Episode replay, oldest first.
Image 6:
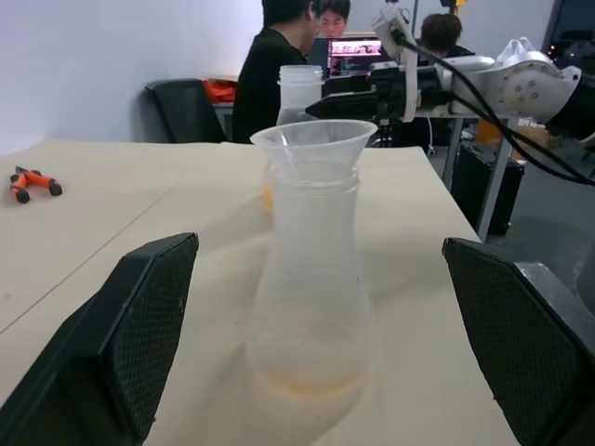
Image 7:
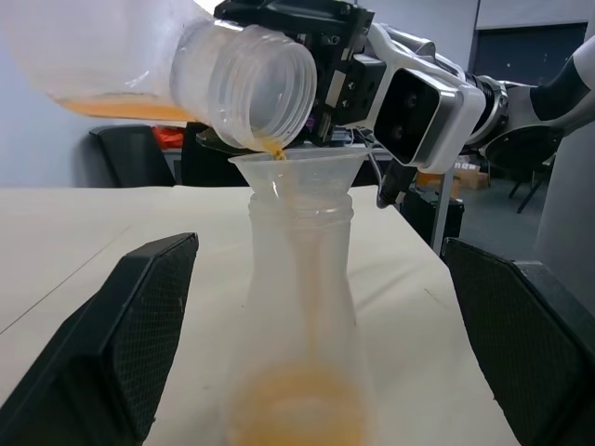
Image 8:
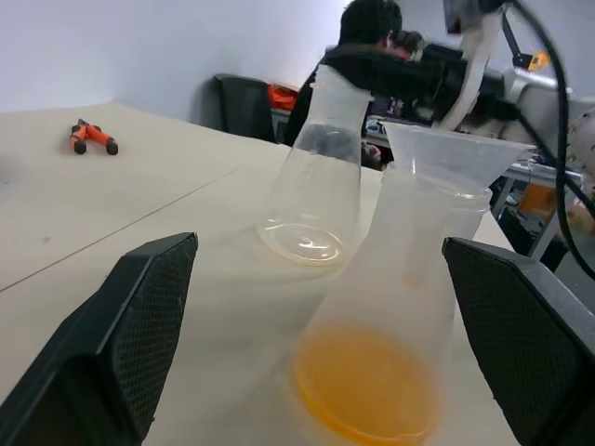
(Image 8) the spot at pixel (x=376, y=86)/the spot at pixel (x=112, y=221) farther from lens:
the spot at pixel (x=112, y=221)
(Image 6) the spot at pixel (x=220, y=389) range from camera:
7.9in
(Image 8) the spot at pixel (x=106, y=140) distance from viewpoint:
18.4in
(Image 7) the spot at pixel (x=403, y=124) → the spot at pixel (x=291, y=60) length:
3.2in
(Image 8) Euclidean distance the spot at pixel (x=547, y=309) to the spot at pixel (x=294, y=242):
10.7in
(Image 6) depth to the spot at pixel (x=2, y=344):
9.1in
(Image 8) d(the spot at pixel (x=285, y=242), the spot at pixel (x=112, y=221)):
5.8in
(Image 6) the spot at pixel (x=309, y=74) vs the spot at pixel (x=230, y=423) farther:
the spot at pixel (x=309, y=74)
